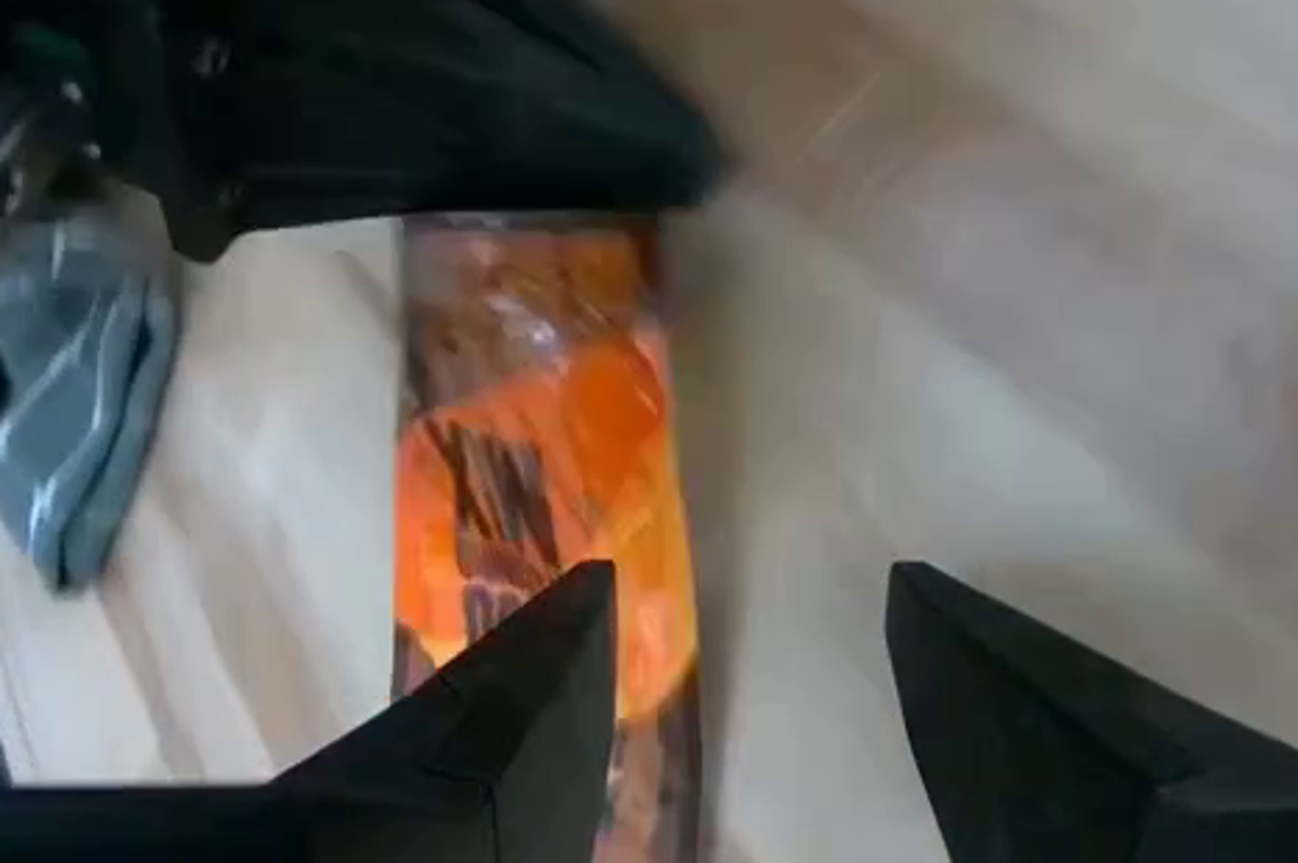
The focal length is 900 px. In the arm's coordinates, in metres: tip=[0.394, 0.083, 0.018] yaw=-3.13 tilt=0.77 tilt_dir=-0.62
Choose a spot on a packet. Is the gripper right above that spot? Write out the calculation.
Packet: at (550, 469)
Spot straight below the gripper: (862, 581)
Gap right in the image ≈ -0.047 m
Gap up in the image ≈ 0.017 m
Image right, in the arm's axes = (cos(yaw), sin(yaw)) = (cos(-3.13), sin(-3.13)) = (-1.000, -0.012)
Image up, in the arm's axes = (-sin(yaw), cos(yaw)) = (0.012, -1.000)
Move = gap right × image right + gap up × image up = -0.047 × (-1.000, -0.012) + 0.017 × (0.012, -1.000) = (0.047, -0.016) m
New position = tip + move = (0.394, 0.083) + (0.047, -0.016) = (0.441, 0.067) m
Length of the move = √(0.047² + (-0.016)²) = 0.050 m
Lined up (within 0.02 m)? 0.050 ≥ 0.02, so no
